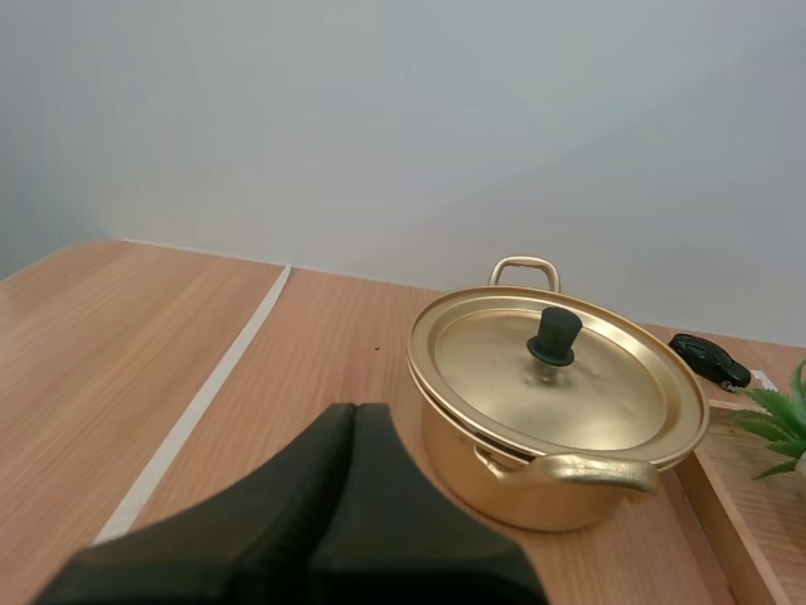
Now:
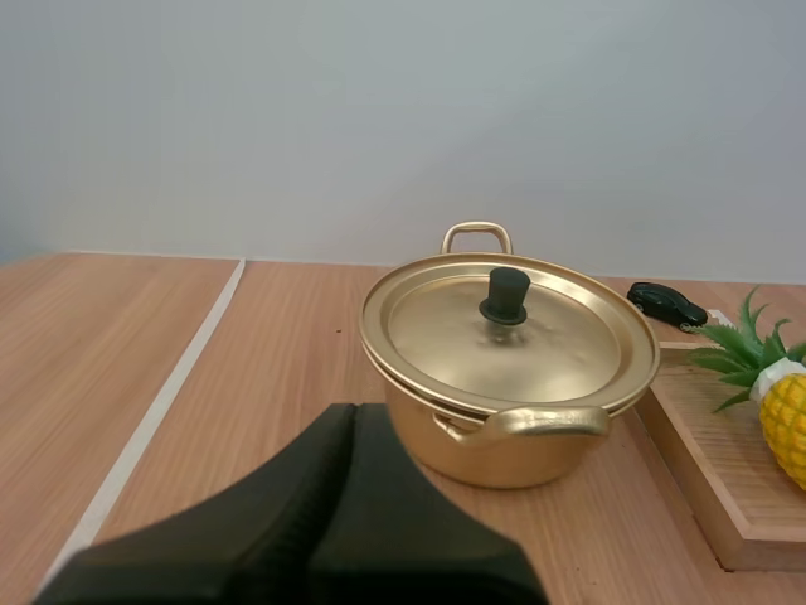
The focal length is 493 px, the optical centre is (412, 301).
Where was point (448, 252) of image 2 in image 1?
[498, 284]
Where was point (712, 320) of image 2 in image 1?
[755, 382]
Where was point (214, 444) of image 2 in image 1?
[250, 447]
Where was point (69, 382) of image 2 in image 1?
[116, 368]
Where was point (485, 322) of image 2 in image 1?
[532, 359]
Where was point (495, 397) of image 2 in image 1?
[541, 439]
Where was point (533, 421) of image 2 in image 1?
[582, 469]
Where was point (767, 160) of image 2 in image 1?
out of view
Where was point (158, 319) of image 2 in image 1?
[203, 316]
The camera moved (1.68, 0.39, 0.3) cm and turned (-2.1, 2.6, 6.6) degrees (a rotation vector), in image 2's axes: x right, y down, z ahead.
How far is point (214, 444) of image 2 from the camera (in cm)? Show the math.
Same point in image 1: (250, 447)
Lens distortion: small
Corrected for the turn = (250, 447) rotated by (2.1, -2.6, -6.6) degrees = (244, 449)
Parallax in x = 244 - 214 = 30 px
Pixels from centre = 244 - 412 = -168 px
Depth = (focal length * move right - pixels from centre * move ahead) / parallax = (493 * 1.68 - (-168) * 0.3) / 30 = (828.24 - (-50.4)) / 30 = 878.64 / 30 = 29.3 cm
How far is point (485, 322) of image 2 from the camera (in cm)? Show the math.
Same point in image 1: (532, 359)
Lens distortion: small
Corrected for the turn = (532, 359) rotated by (2.1, -2.6, -6.6) degrees = (513, 328)
Parallax in x = 513 - 485 = 28 px
Pixels from centre = 513 - 412 = 101 px
Depth = (focal length * move right - pixels from centre * move ahead) / parallax = (493 * 1.68 - 101 * 0.3) / 28 = (828.24 - 30.3) / 28 = 797.94 / 28 = 28.5 cm
